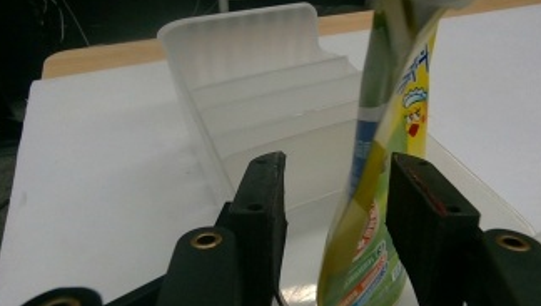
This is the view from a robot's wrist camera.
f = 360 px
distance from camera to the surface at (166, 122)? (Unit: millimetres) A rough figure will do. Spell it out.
three hundred twenty-five millimetres
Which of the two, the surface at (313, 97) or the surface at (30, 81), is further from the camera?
the surface at (30, 81)
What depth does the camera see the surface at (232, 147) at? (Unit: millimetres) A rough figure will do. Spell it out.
two hundred fifty-four millimetres
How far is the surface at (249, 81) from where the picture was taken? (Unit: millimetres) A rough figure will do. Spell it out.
two hundred sixty-two millimetres
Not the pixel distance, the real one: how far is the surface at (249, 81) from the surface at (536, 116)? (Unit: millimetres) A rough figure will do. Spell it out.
two hundred seventy-nine millimetres
